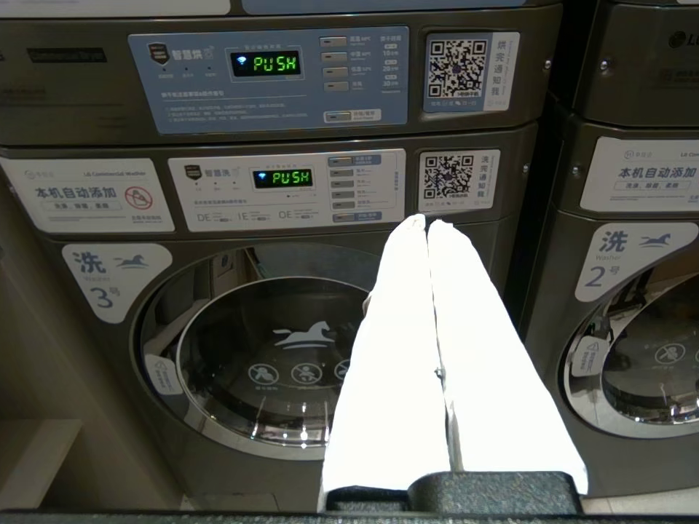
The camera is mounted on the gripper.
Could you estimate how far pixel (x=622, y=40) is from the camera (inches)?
~20.0 in
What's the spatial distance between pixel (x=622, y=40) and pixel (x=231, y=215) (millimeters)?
~503 mm
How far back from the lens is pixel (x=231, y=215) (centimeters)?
~62.5 cm
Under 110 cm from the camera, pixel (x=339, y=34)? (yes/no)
Yes
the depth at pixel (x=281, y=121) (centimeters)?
~54.6 cm
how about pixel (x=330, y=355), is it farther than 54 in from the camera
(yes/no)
No
